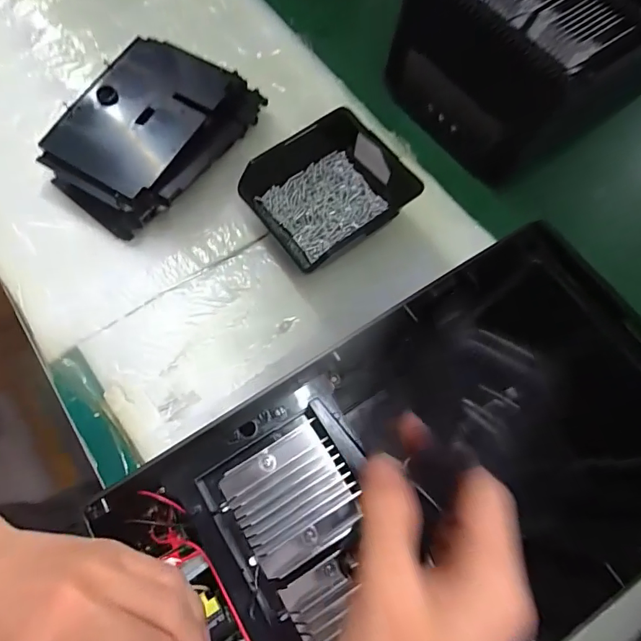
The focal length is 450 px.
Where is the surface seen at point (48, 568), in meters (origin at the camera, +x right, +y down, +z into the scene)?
(-0.123, 0.111, 0.197)

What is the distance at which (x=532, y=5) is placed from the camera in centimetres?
45.5

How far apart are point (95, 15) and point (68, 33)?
4.3 centimetres

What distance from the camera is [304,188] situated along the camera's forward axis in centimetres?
45.8

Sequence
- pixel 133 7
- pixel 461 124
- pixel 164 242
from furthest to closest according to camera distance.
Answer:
pixel 133 7, pixel 461 124, pixel 164 242

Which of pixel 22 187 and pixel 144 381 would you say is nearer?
pixel 144 381

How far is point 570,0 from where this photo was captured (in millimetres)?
458

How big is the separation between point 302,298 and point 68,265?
24.0 centimetres

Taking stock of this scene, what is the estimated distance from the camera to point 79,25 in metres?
0.547

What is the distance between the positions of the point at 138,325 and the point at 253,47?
1.267ft

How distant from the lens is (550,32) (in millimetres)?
460

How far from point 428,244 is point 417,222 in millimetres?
25

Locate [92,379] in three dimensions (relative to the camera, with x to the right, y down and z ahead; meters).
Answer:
(-0.209, 0.054, 0.402)

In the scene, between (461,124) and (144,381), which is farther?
(461,124)

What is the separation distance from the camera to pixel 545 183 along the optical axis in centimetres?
75.1

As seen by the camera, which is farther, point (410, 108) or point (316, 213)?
point (410, 108)

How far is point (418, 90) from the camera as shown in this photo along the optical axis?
51.0cm

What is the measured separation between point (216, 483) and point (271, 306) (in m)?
0.184

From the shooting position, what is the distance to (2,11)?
20.64 inches

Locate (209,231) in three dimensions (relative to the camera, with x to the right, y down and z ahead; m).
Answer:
(-0.114, -0.091, 0.454)

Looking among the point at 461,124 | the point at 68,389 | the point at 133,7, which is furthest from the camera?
the point at 133,7

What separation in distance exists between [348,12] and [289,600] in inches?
42.22

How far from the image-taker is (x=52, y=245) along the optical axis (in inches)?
17.46
